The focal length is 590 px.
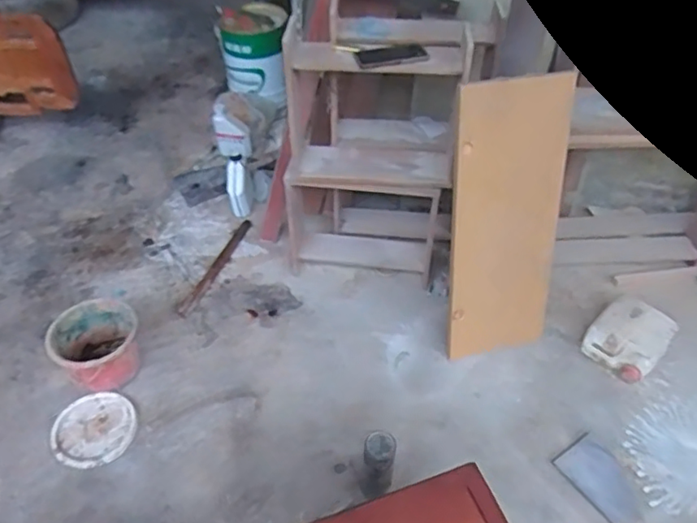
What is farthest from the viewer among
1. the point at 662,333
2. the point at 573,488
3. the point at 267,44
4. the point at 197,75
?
the point at 197,75

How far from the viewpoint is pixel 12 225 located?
1.88m

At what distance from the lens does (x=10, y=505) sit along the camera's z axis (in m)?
1.31

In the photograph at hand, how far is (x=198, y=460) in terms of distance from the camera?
4.527 ft

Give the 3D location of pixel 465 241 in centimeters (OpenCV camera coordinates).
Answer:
(28.5, -4.8, 143.4)

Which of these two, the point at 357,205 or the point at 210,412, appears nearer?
the point at 210,412

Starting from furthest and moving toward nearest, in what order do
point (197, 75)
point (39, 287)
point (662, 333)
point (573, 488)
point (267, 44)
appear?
1. point (197, 75)
2. point (267, 44)
3. point (39, 287)
4. point (662, 333)
5. point (573, 488)

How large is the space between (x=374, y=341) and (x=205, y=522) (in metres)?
0.62

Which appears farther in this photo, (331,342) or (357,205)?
(357,205)

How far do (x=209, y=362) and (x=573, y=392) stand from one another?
37.70 inches

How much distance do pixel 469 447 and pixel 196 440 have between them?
652mm

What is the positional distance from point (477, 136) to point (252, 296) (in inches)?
31.98

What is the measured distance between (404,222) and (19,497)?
4.054 feet

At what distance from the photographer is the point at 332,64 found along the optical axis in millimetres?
1344

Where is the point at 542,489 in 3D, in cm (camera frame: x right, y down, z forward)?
(44.6, 52.4, 135.7)

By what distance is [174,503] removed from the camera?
1.32m

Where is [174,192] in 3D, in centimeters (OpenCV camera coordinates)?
(-59.4, -23.7, 201.0)

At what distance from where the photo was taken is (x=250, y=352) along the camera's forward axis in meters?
1.61

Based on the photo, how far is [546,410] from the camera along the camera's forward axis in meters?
1.49

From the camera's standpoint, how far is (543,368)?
1.58m

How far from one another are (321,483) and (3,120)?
5.433 feet

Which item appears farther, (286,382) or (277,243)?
(277,243)

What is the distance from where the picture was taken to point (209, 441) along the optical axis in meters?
1.41
